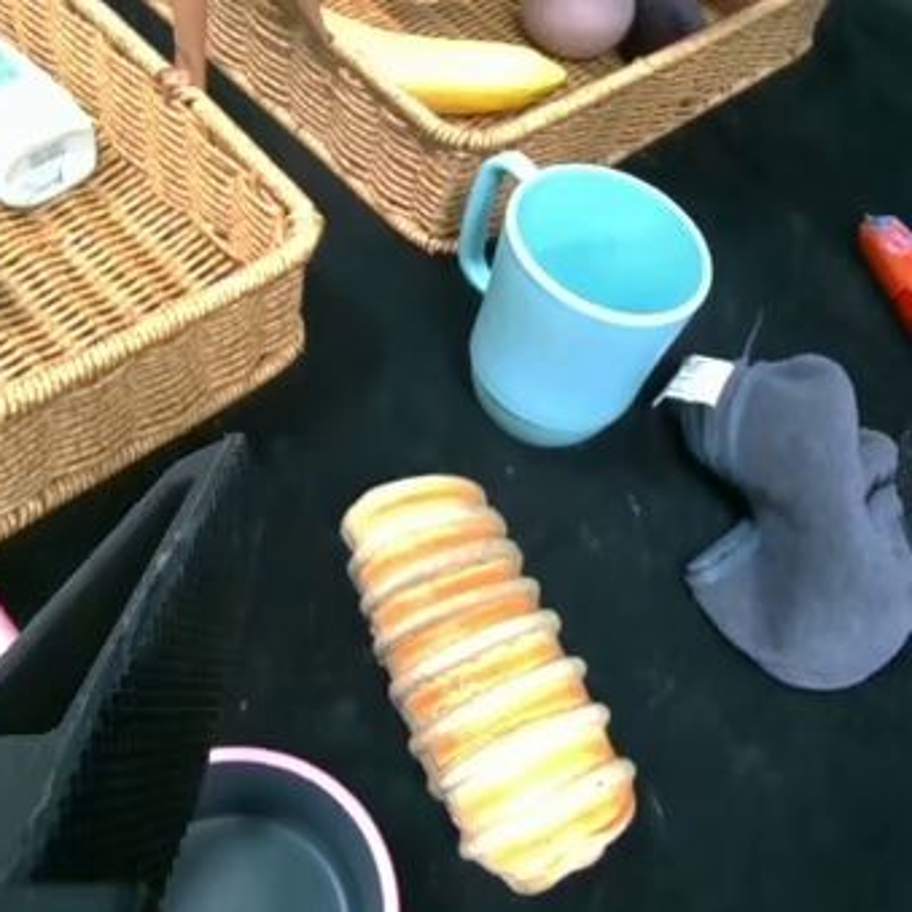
the striped bread roll seen at 528,770 physical width (cm) ... 5.7
the striped bread roll seen at 528,770 estimated length (cm) ... 14.1
